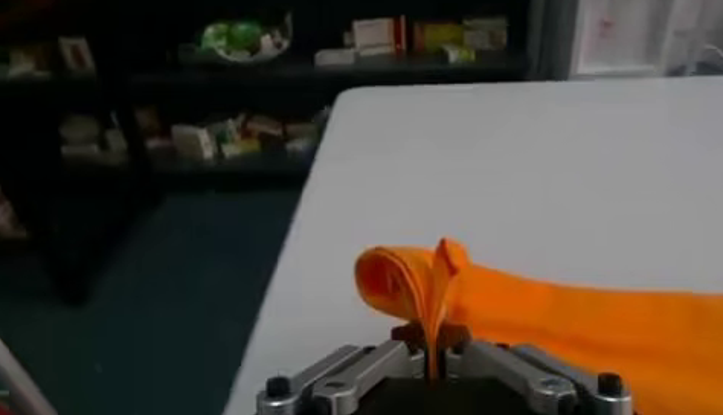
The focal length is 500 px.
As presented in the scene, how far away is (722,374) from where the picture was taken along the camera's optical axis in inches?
9.70

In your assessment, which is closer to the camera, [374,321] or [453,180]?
[374,321]

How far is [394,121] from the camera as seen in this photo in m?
0.533

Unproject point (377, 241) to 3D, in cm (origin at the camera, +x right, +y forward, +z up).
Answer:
(1.2, 37.1, -2.5)

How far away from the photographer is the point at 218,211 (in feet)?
6.180

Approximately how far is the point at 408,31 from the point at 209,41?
66.9 cm

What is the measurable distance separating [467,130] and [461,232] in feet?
0.537

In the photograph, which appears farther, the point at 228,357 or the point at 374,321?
the point at 228,357

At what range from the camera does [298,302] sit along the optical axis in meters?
0.328

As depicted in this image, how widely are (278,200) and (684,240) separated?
165.6cm

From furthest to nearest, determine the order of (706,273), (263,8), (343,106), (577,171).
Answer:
(263,8) > (343,106) > (577,171) > (706,273)

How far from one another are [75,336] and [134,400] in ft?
1.081

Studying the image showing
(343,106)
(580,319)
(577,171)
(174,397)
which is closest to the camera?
(580,319)

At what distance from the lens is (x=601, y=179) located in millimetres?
404

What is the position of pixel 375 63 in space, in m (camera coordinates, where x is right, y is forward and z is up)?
(0.051, 1.677, 0.480)

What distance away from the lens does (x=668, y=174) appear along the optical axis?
0.399 metres

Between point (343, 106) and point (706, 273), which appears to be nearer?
point (706, 273)

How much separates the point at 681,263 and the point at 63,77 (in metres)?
2.045

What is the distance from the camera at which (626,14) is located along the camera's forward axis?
139.4cm

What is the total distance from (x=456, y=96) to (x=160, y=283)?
130.4cm

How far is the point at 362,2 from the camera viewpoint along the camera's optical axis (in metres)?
1.768

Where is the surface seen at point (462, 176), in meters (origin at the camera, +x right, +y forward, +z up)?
(0.089, 0.432, 0.027)

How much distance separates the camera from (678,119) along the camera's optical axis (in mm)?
472
